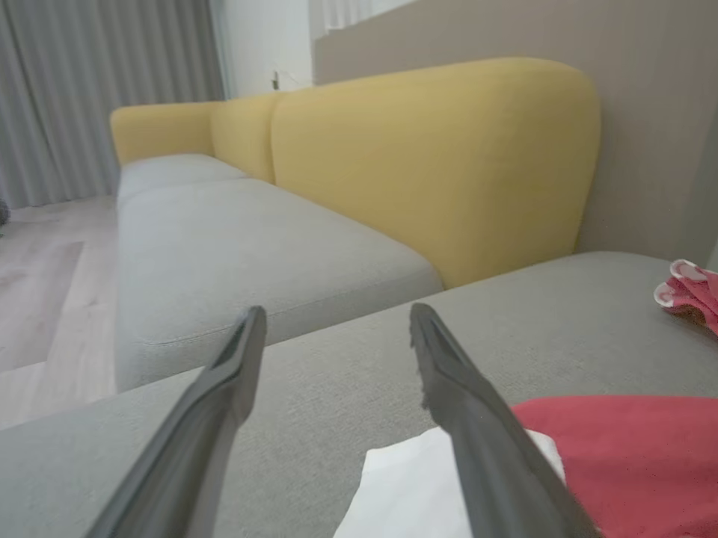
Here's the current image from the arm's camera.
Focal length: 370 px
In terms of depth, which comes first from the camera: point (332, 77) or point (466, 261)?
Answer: Point (466, 261)
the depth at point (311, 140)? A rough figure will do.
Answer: 1162 mm
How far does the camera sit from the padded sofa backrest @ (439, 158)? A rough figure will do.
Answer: 706 mm
